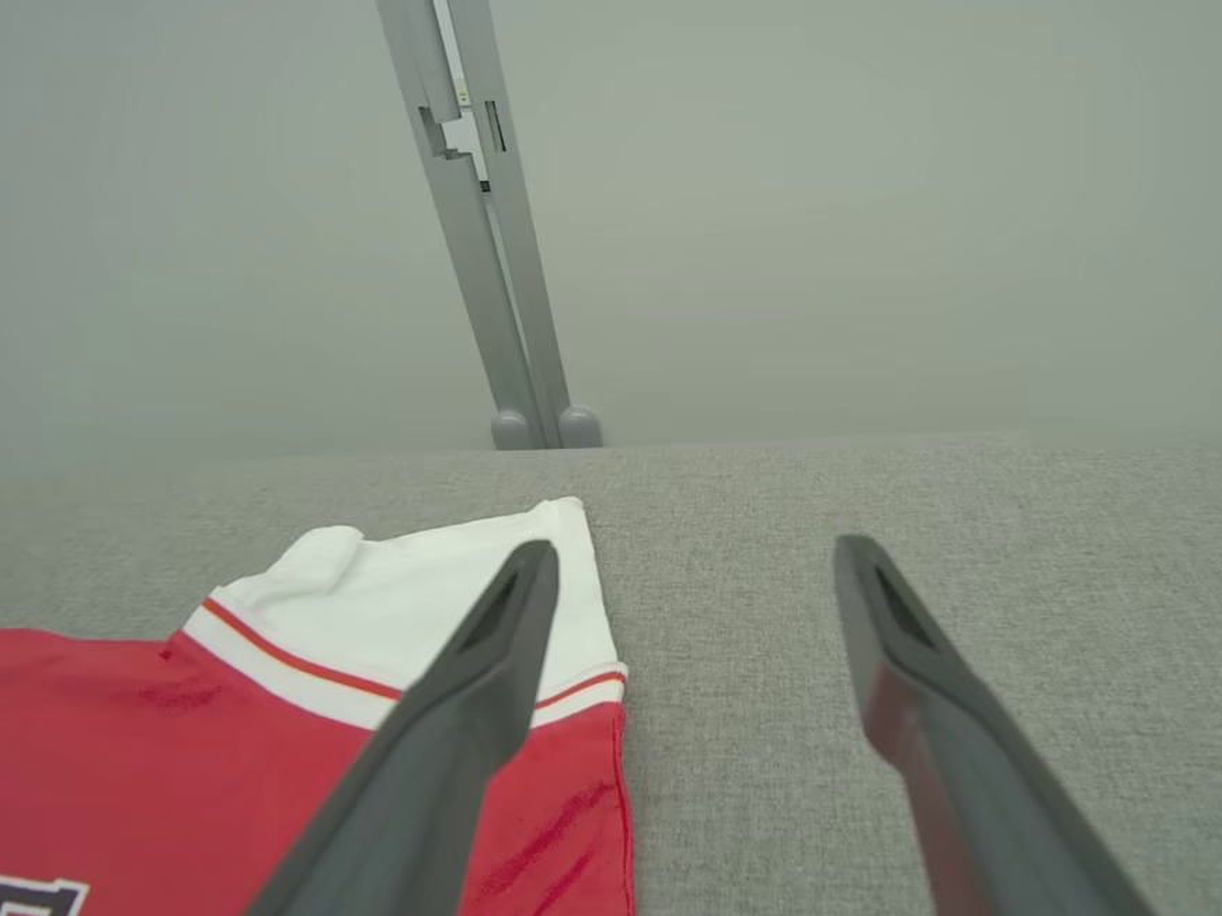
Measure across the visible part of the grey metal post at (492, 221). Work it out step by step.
Physical span ≈ 7.6 cm
Opposite edges: (443, 235), (529, 212)
Span in pixels = √((529 − 443)² + (235 − 212)²) = 89 px
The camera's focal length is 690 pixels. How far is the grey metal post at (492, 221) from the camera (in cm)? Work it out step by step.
Depth = focal length × physical span ÷ span in pixels = 690 × 7.6 ÷ 89 = 58.9 cm
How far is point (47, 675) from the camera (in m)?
0.244
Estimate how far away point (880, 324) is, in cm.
58.0
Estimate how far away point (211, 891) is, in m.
0.176
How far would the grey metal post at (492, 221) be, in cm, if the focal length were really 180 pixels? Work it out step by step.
Depth = focal length × physical span ÷ span in pixels = 180 × 7.6 ÷ 89 = 15.4 cm
